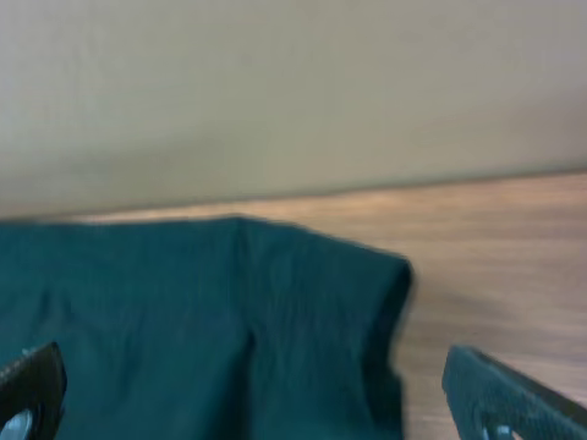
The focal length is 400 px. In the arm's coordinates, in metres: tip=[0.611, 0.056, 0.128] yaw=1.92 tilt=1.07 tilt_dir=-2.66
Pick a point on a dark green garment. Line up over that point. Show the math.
Dark green garment: at (219, 319)
Spot straight below the gripper: (324, 439)
Error right in the picture ~ -0.061 m
Error up in the picture ~ 0.068 m
Picture right, in the arm's axes = (cos(yaw), sin(yaw)) = (cos(1.92), sin(1.92)) = (-0.342, 0.940)
Picture up, in the arm's axes = (-sin(yaw), cos(yaw)) = (-0.940, -0.342)
Move = error right * picture right + error up * picture up = -0.061 * (-0.342, 0.940) + 0.068 * (-0.940, -0.342) = (-0.043, -0.081) m
Target = tip + move = (0.611, 0.056) + (-0.043, -0.081) = (0.568, -0.025) m
Length of the move = sqrt((-0.043)**2 + (-0.081)**2) = 0.092 m
Lined up to begin with (within 0.02 m)? 0.092 >= 0.02, so no
